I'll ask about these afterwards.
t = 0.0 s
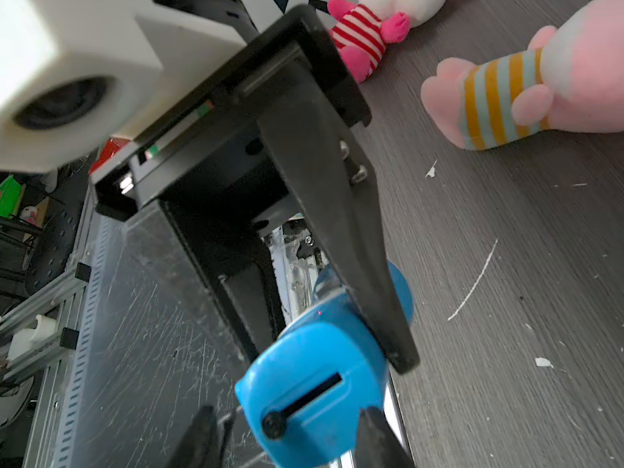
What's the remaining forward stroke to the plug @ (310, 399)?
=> Around 0.8cm.
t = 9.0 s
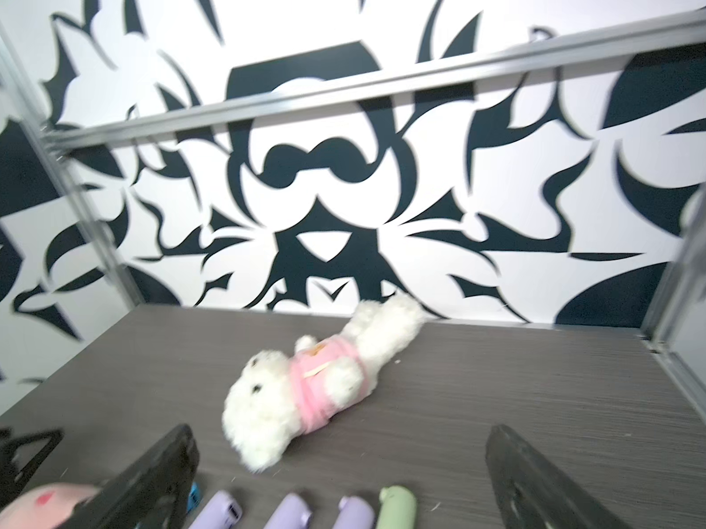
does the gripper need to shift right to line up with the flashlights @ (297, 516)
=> No.
